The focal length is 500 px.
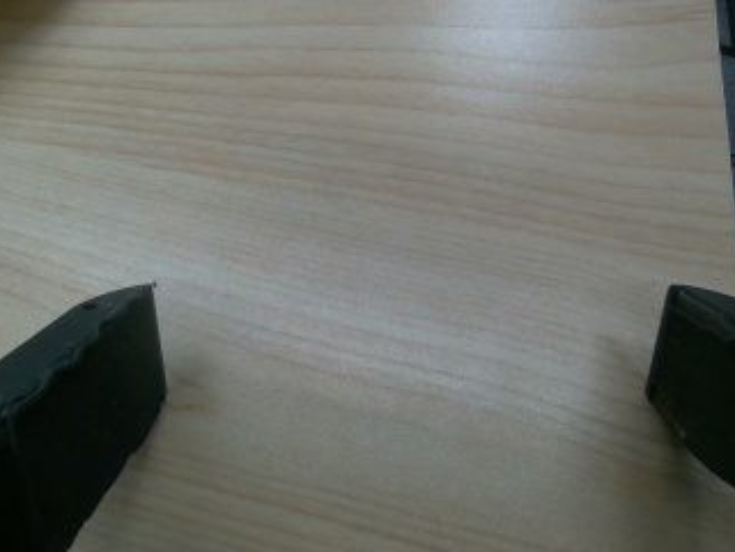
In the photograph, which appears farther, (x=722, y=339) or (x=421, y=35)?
(x=421, y=35)

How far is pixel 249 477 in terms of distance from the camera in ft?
0.299

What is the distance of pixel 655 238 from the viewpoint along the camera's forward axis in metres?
0.112

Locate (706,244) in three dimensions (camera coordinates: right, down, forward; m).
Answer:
(0.076, -0.007, 0.111)

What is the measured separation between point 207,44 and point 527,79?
8.8 cm

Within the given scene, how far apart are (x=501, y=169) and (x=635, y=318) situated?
0.146 ft

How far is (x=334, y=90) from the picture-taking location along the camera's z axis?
0.428 ft

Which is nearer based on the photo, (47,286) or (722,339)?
(722,339)

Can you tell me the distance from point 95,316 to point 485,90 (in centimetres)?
10.6

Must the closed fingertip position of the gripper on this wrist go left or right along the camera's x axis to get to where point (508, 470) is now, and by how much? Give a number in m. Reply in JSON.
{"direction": "right", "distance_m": 0.018}

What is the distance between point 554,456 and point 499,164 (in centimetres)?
6.7

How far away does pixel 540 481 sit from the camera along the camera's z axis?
0.298ft

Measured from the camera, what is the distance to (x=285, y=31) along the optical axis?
5.52 inches

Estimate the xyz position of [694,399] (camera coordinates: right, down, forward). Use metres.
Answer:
(0.050, 0.019, 0.076)

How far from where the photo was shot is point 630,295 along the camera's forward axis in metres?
0.106

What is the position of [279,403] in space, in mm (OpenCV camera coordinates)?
(-17, 25, 97)

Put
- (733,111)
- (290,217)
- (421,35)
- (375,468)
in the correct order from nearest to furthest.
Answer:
(375,468) < (290,217) < (421,35) < (733,111)

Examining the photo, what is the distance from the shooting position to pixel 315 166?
120 millimetres

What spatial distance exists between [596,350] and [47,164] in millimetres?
133

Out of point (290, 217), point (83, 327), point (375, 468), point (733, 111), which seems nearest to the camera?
point (83, 327)

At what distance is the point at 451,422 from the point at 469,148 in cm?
6.6

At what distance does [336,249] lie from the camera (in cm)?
11.1

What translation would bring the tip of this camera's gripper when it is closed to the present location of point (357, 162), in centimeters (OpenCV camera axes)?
(-1.1, -3.4, 0.8)

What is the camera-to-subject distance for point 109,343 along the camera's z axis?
0.071 m

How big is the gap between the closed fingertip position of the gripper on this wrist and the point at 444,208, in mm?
24

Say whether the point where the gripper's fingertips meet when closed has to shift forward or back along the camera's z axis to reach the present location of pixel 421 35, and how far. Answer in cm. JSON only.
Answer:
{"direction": "forward", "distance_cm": 2.7}

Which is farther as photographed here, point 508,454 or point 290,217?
point 290,217
